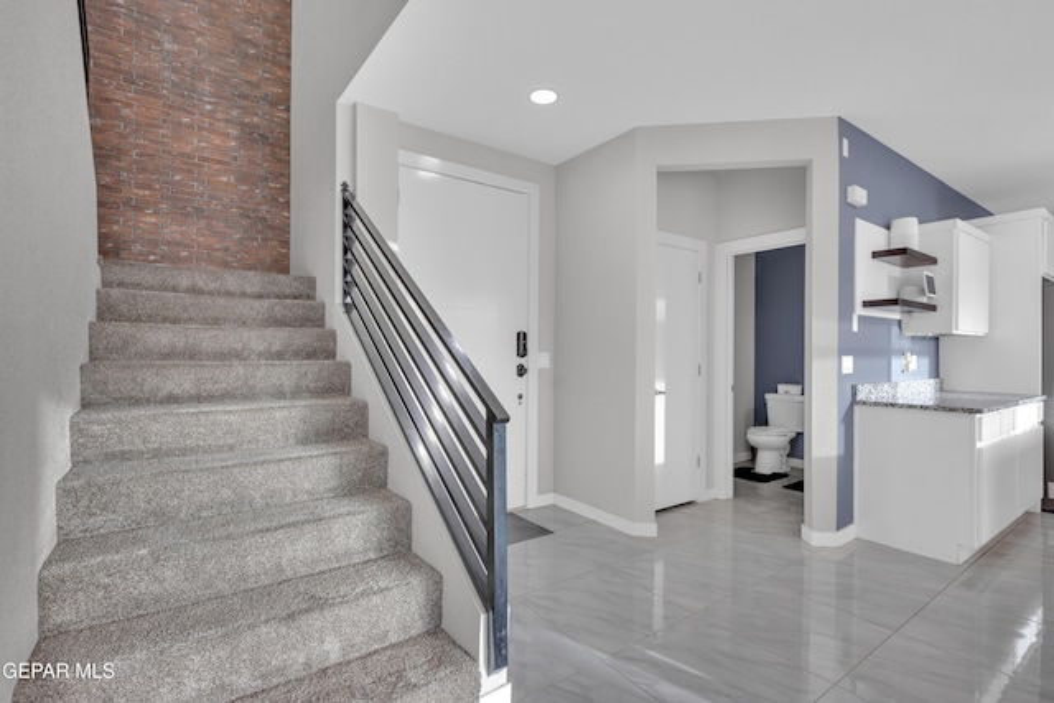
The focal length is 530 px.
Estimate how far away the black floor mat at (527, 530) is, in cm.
356.1
